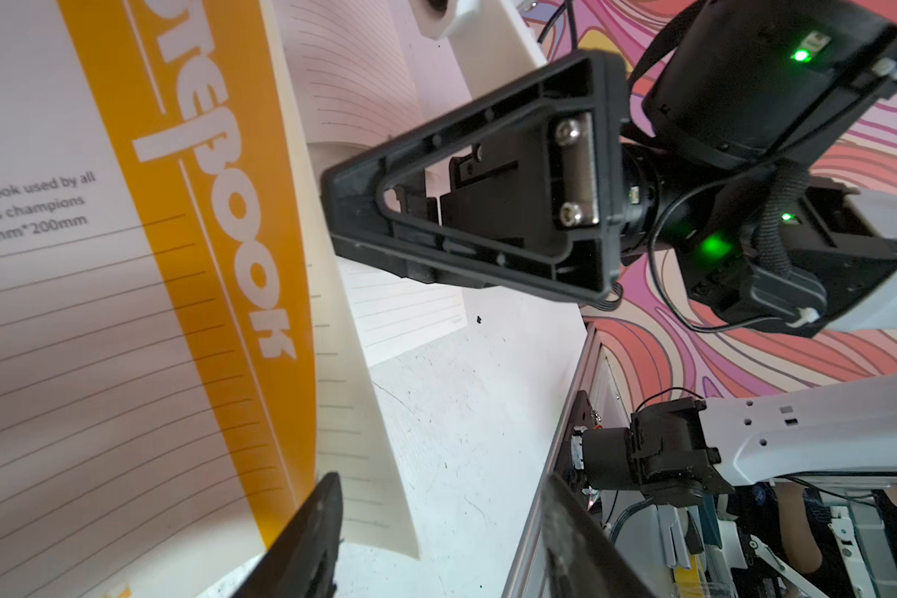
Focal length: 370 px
Q: Do I correct left or right to get aligned with the page at (334, 74)? Tell me briefly.
A: Left for the page at (334, 74).
Q: Which way should I jog the tool to line it up with the yellow-and-white softcover notebook, left or right? Tell me briefly.
A: Left!
Q: how far do I still have to push forward to be even with the page at (334, 74)
Tell me briefly.
A: Roughly 22.6 cm ahead of the tips.
Q: Based on the hand-eye camera, up or down to aim at the page at (334, 74)? Tell me briefly.
A: Up, in the image.
Q: In the approach direction, what's the distance between the fingertips and the yellow-and-white softcover notebook? Tell me briefly.
A: Approximately 3.9 cm.
